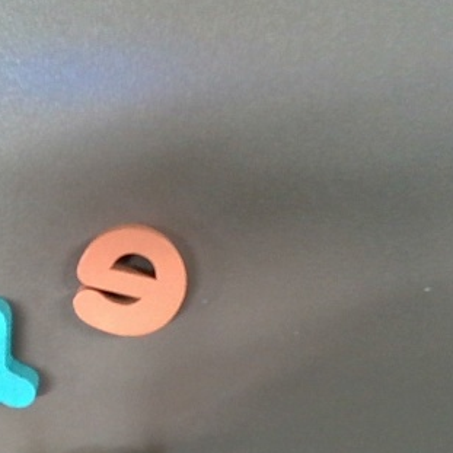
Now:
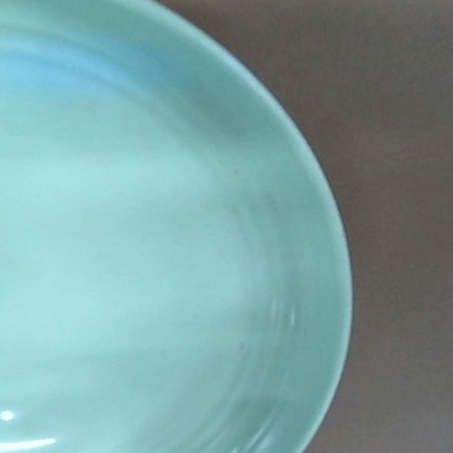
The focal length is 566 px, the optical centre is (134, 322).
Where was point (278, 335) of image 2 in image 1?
out of view
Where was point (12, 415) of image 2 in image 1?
out of view
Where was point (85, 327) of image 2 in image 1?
out of view
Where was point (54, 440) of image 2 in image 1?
out of view
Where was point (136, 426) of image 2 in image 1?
out of view
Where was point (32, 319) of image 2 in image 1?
out of view
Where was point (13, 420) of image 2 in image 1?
out of view
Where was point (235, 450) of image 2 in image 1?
out of view
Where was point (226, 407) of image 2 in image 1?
out of view
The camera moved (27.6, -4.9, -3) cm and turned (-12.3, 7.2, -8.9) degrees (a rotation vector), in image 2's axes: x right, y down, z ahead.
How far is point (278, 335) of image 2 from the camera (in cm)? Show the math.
Same point in image 1: out of view, so can't triangulate
Depth ≈ 17.2 cm
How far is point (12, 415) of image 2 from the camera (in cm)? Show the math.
Same point in image 1: out of view, so can't triangulate
Depth ≈ 19.1 cm
